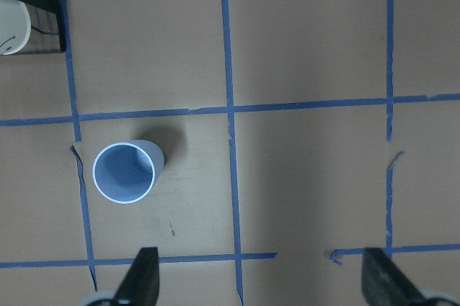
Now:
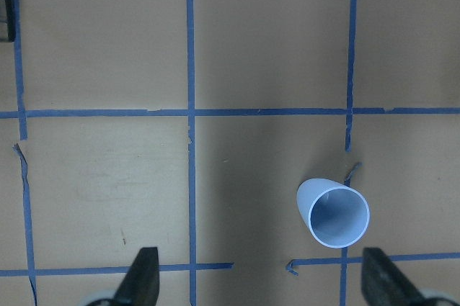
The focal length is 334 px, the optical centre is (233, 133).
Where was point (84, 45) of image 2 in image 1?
[128, 51]
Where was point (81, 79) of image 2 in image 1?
[126, 83]
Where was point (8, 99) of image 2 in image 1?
[63, 104]
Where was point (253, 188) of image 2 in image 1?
[294, 180]
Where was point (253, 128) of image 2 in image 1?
[291, 121]
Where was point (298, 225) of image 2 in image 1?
[340, 216]
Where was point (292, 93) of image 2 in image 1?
[329, 85]
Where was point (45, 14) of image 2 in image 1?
[91, 23]
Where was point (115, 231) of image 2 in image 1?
[164, 224]
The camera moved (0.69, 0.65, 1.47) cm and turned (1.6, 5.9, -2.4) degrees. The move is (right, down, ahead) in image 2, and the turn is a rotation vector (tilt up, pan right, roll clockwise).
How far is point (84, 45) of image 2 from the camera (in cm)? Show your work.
Match in image 1: (128, 51)
Lens distortion: small
Without the rotation = (128, 51) rotated by (-1.6, -5.9, 2.4) degrees = (93, 53)
Parallax in x = 93 - 84 = 9 px, too small to triangulate
Depth by eye ≈ 47.6 cm
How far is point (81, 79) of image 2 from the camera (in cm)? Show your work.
Match in image 1: (126, 83)
Lens distortion: small
Without the rotation = (126, 83) rotated by (-1.6, -5.9, 2.4) degrees = (89, 85)
Parallax in x = 89 - 81 = 8 px, too small to triangulate
Depth by eye ≈ 48.1 cm
